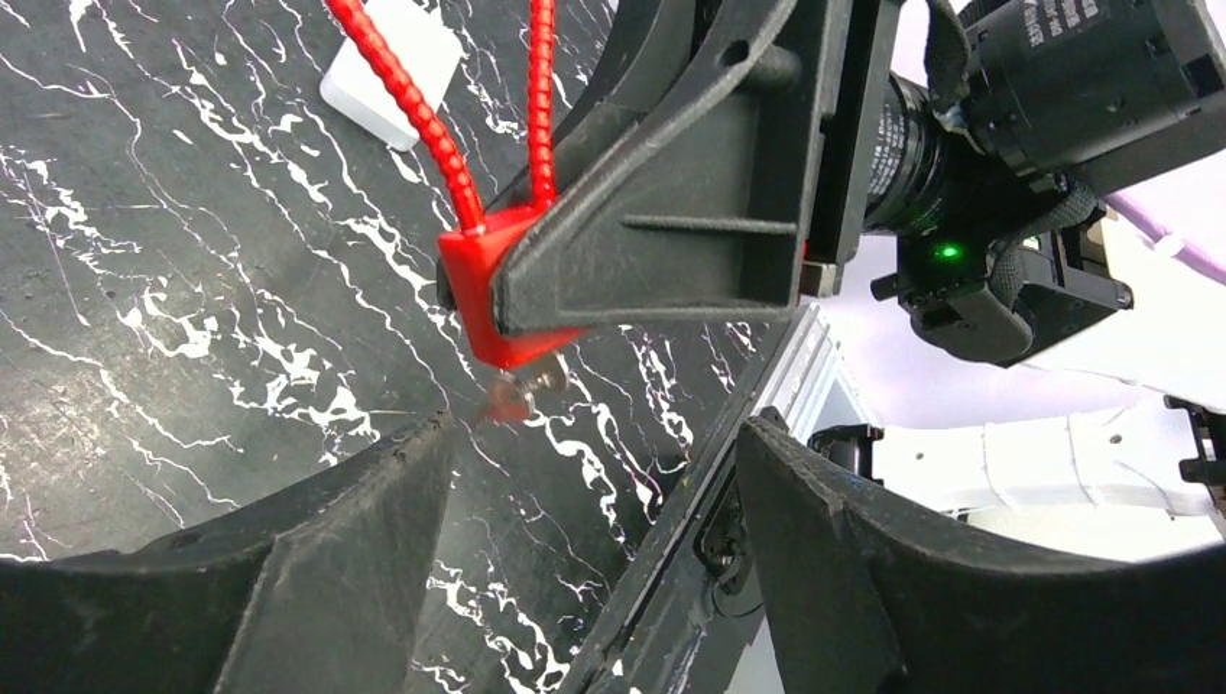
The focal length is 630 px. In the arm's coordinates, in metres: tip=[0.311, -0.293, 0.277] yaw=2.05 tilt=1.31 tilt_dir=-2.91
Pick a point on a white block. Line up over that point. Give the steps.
White block: pixel (422, 42)
Where the gripper would land: (264, 504)
Gap right in the image ≈ 0.043 m
Gap up in the image ≈ 0.321 m
Image right, in the arm's axes = (cos(yaw), sin(yaw)) = (cos(2.05), sin(2.05)) = (-0.461, 0.887)
Image up, in the arm's axes = (-sin(yaw), cos(yaw)) = (-0.887, -0.461)
Move = gap right · image right + gap up · image up = 0.043 · (-0.461, 0.887) + 0.321 · (-0.887, -0.461) = (-0.305, -0.110) m
Goal = tip + move = (0.311, -0.293) + (-0.305, -0.110) = (0.006, -0.403) m
Distance to move = √((-0.305)² + (-0.110)²) = 0.324 m
Lined up before moving (within 0.02 m)? 0.324 ≥ 0.02, so no
